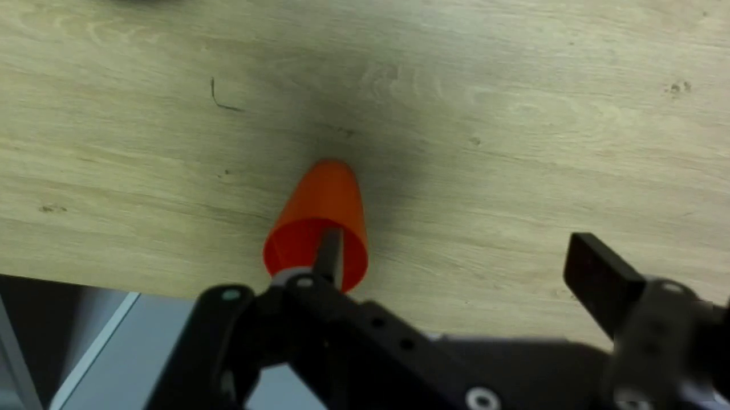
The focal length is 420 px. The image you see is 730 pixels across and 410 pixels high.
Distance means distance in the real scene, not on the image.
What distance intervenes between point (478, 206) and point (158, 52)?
34.8 cm

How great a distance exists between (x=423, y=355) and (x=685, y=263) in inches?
21.82

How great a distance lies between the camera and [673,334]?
89 millimetres

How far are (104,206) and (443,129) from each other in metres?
0.377

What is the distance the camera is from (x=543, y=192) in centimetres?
44.8

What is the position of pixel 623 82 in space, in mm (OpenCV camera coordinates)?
(235, -114, 387)

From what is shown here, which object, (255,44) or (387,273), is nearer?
(255,44)

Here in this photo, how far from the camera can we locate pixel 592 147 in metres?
0.421

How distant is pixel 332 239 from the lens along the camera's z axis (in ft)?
0.477

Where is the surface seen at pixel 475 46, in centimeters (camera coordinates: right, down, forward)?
(9.6, -14.2, 37.1)

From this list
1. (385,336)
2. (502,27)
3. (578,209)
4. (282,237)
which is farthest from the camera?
(578,209)

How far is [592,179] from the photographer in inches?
17.31

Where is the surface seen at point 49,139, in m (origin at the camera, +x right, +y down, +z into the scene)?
(-0.320, -0.067, 0.421)

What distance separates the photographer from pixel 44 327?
714 mm

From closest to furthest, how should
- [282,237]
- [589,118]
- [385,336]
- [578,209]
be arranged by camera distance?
1. [385,336]
2. [282,237]
3. [589,118]
4. [578,209]

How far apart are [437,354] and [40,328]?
0.853 metres

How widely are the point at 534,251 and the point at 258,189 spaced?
0.323 m

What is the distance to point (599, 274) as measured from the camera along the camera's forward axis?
138mm

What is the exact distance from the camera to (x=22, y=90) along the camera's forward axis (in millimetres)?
396

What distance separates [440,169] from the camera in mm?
435

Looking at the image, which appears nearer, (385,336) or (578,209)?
(385,336)

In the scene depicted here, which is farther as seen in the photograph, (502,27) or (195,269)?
(195,269)

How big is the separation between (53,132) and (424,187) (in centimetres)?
37.8
